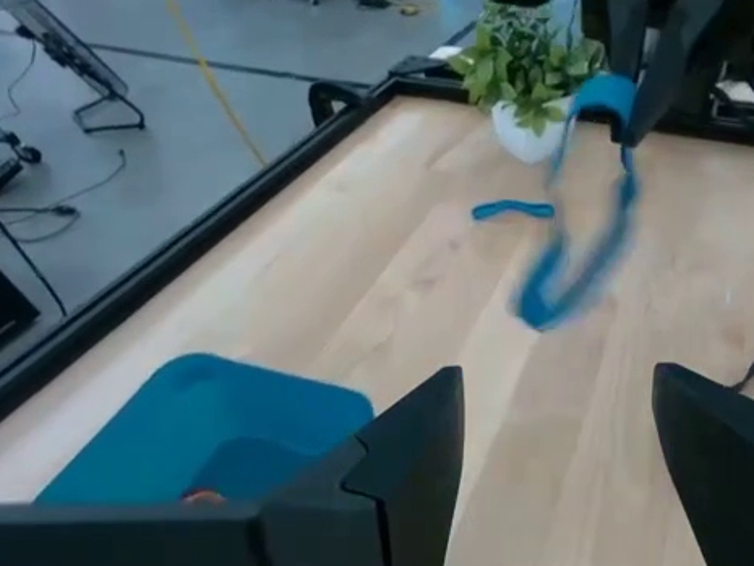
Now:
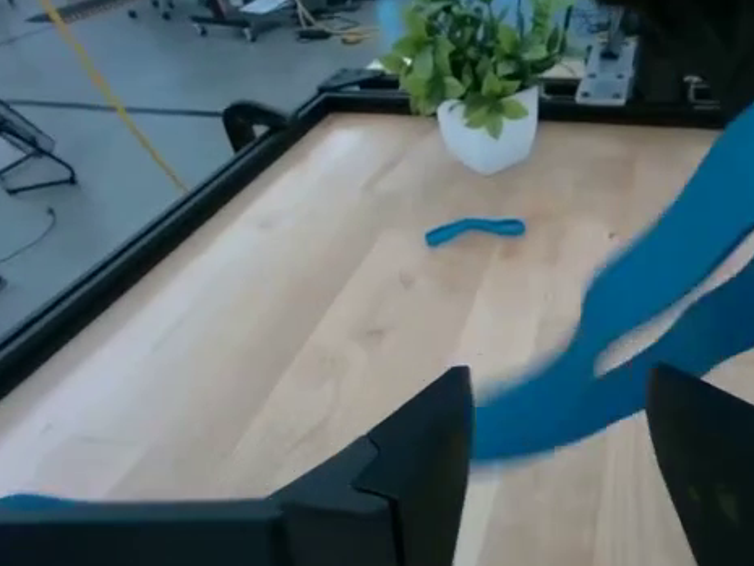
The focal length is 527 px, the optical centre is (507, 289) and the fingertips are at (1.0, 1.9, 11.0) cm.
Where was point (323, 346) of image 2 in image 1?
[386, 288]
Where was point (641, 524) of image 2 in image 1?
[610, 441]
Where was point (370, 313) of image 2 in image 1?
[424, 267]
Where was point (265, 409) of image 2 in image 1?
[341, 329]
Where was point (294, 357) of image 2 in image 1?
[364, 294]
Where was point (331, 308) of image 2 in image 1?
[394, 260]
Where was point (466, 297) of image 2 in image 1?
[501, 263]
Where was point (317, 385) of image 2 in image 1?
[381, 315]
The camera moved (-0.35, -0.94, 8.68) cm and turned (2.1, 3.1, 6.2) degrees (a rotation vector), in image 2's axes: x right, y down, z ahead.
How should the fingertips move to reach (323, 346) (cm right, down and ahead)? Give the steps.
In image 1: (386, 288)
Lens distortion: small
With the camera's turn undone = (386, 288) rotated by (-2.1, -3.1, -6.2) degrees = (357, 322)
Shift in x = 357 - 323 = 34 px
Pixels from centre = 357 - 507 = -150 px
Depth = (focal length * move right - pixels from centre * move ahead) / shift = (527 * (-0.35) - (-150) * 8.68) / 34 = (-184.45 - (-1302)) / 34 = 1117.55 / 34 = 32.9 cm
Right of the camera = (x - centre x) * depth / focal length = (323 - 507) * 32.9 / 527 = -11.5 cm
Down from the camera = (y - centre y) * depth / focal length = (346 - 289) * 32.9 / 527 = 3.6 cm
Offset = (right, down, depth) - fingertips = (-11.5, 3.6, 32.9) - (1.0, 1.9, 11.0) = (-12.5, 1.7, 21.9) cm
Would closing now pinch that exact spot? no
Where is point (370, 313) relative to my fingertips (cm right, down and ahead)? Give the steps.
In image 1: (424, 267)
Lens distortion: small
With the camera's turn undone = (424, 267) rotated by (-2.1, -3.1, -6.2) degrees = (394, 297)
Shift in x = 394 - 370 = 24 px
Pixels from centre = 394 - 507 = -113 px
Depth = (focal length * move right - pixels from centre * move ahead) / shift = (527 * (-0.35) - (-113) * 8.68) / 24 = (-184.45 - (-980.84)) / 24 = 796.39 / 24 = 33.2 cm
Right of the camera = (x - centre x) * depth / focal length = (370 - 507) * 33.2 / 527 = -8.6 cm
Down from the camera = (y - centre y) * depth / focal length = (313 - 289) * 33.2 / 527 = 1.5 cm
Offset = (right, down, depth) - fingertips = (-8.6, 1.5, 33.2) - (1.0, 1.9, 11.0) = (-9.6, -0.4, 22.2) cm
Would closing now pinch that exact spot? no
